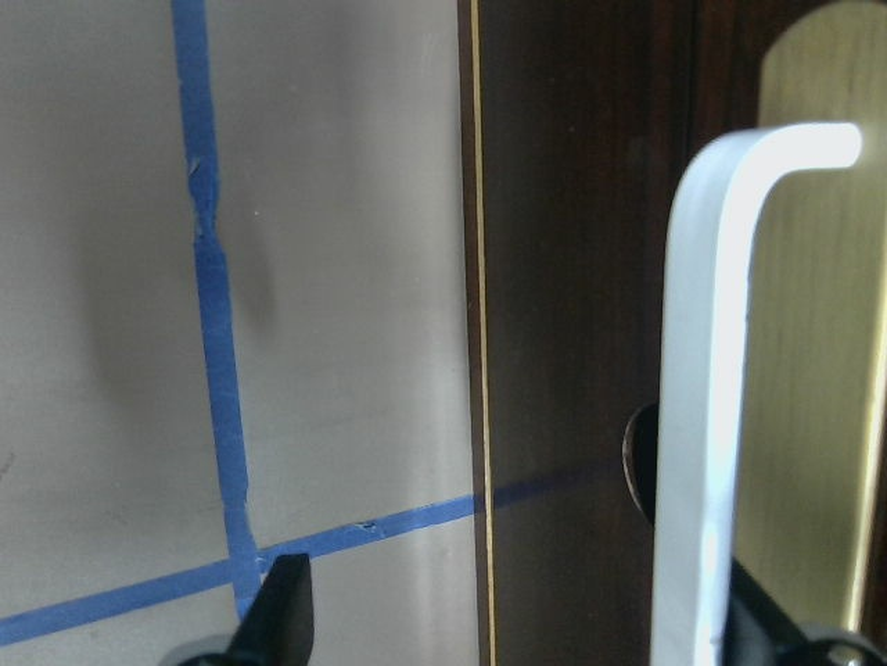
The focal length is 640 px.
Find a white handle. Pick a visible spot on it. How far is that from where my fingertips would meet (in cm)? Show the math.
Where the fingertips would meet: at (496, 565), depth ~ 16.0 cm
White handle: at (728, 181), depth ~ 10.8 cm
Ahead = object depth - fingertip depth = 10.8 - 16.0 = -5.2 cm
Right of the fingertips ~ 3.5 cm
Down from the fingertips ~ -8.4 cm
Straight-line distance = sqrt(ahead**2 + right**2 + down**2) = sqrt((-5.2)**2 + 3.5**2 + (-8.4)**2) = 10.5 cm
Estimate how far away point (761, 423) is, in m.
0.130
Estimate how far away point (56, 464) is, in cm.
21.1
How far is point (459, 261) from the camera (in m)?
0.260
